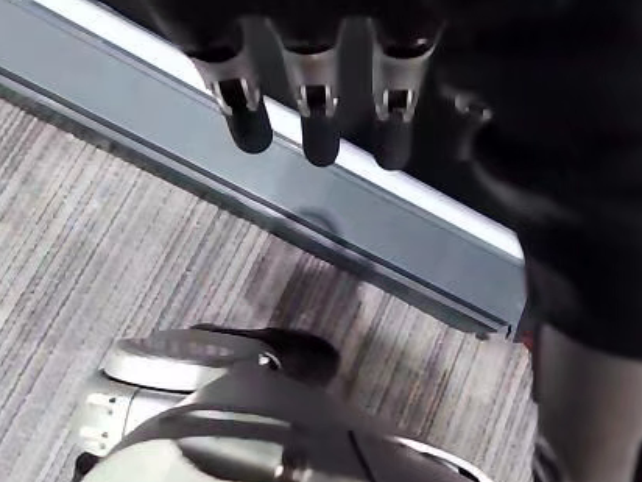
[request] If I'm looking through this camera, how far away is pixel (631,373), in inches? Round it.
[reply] Roughly 3 inches.
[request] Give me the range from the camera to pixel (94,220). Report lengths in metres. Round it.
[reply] Roughly 0.59 metres.
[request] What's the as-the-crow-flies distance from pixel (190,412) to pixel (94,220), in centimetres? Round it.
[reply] Roughly 51 centimetres.
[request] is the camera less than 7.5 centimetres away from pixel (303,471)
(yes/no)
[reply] No.
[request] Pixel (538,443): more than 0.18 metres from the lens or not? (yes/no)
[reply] No.
